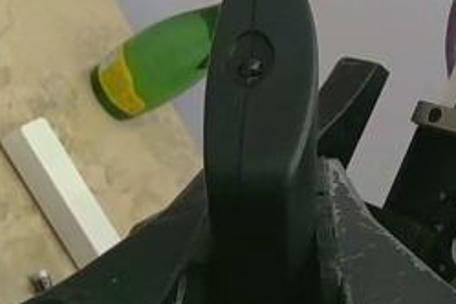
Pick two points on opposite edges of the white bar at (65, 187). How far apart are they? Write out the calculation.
True size ≈ 3.3 cm
Edge pixels: (39, 204), (81, 177)
Size in the image = √((81 - 39)² + (204 - 177)²) = 50 px
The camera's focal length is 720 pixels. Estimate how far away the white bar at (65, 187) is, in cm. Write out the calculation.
Distance = focal length · true size / size in the image = 720 · 3.3 / 50 = 47.5 cm
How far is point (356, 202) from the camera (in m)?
0.12
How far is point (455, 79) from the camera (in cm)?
27.7
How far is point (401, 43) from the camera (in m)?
0.79
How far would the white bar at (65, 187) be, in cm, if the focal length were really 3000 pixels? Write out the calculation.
Distance = focal length · true size / size in the image = 3000 · 3.3 / 50 = 198.0 cm
